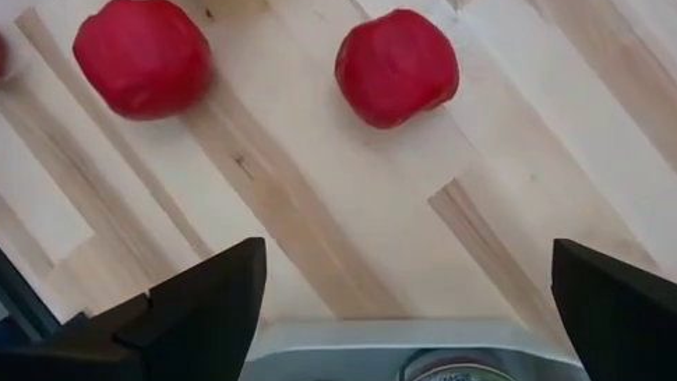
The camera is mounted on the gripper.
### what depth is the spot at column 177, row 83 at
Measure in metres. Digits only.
0.24

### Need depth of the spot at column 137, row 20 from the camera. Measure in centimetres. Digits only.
23

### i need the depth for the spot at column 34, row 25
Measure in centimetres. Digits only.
29

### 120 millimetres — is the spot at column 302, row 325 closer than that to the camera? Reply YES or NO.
NO.

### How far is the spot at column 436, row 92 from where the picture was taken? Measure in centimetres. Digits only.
22

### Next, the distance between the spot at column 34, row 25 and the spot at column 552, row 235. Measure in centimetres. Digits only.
35

